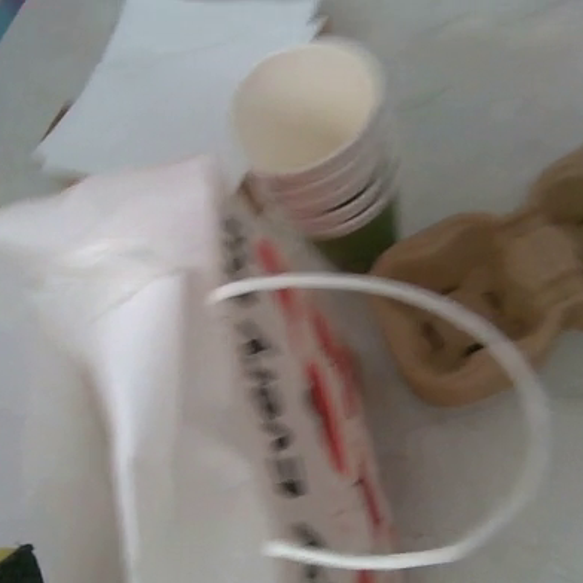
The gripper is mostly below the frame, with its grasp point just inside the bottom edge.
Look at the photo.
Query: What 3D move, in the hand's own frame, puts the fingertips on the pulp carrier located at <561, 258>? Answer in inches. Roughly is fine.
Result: right by 6, then down by 1, then forward by 10
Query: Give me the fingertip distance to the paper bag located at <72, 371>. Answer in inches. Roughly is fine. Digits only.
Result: 9
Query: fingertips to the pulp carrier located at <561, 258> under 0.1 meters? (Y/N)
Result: N
